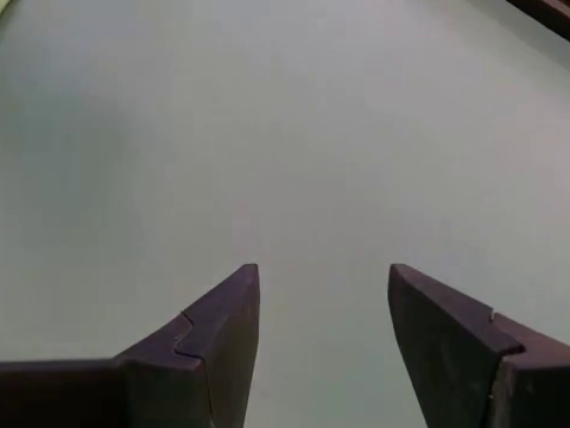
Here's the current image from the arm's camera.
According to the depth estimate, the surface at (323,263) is 10 inches from the camera.
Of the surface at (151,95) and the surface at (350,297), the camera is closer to the surface at (350,297).
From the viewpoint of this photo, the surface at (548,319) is 9 inches away.
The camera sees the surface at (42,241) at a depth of 11 inches.
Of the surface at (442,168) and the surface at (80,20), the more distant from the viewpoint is the surface at (80,20).
